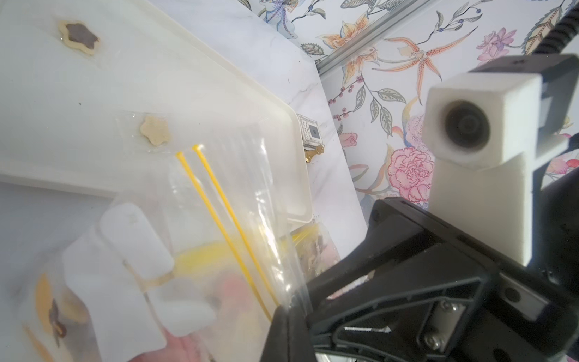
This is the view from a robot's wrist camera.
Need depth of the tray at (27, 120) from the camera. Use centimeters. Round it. 18
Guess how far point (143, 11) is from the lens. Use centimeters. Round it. 28
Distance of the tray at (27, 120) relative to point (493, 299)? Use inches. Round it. 12
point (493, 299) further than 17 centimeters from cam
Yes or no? No
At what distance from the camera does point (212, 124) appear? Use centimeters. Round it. 32
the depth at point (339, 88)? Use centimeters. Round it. 82
